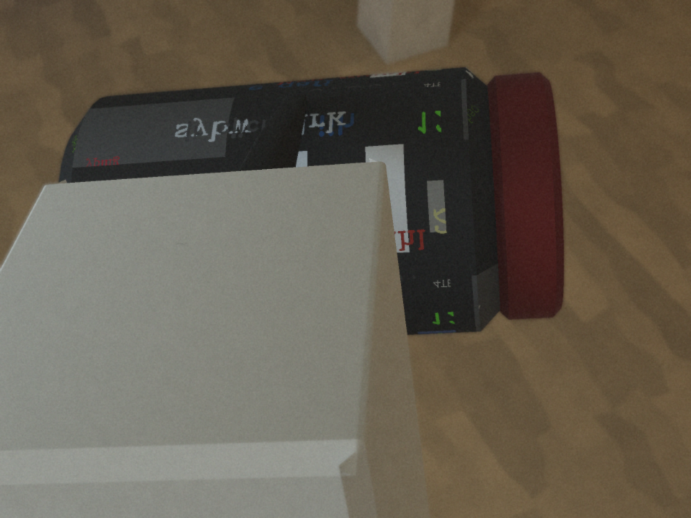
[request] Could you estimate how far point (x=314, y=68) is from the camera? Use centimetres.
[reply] 207.8
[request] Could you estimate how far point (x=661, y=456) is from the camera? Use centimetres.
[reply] 156.6
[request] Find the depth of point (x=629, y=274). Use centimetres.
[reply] 178.2
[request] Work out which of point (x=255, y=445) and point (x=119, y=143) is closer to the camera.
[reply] point (x=255, y=445)
